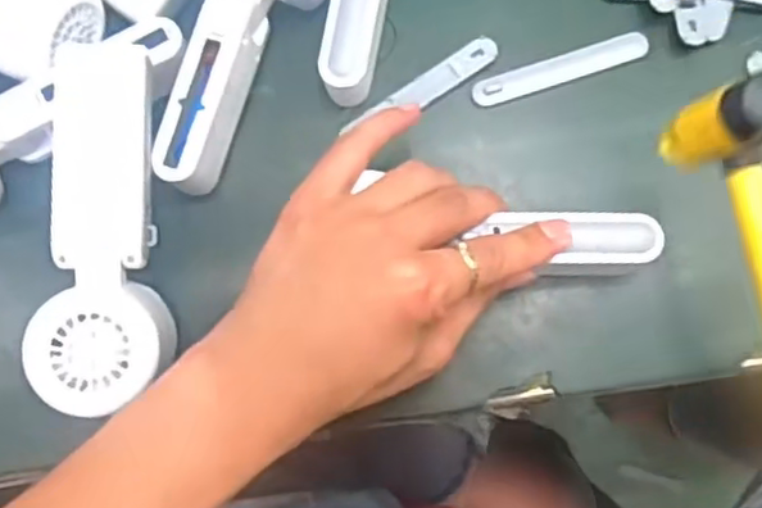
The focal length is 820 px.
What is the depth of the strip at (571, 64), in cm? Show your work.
Edges: (472, 98), (648, 41)
Actual size ~ 9.6 cm
Apparent size = sqrt((648 - 472)**2 + (98 - 41)**2) = 185 px
Distance = focal length * actual size / apparent size = 820 * 9.6 / 185 = 42.6 cm
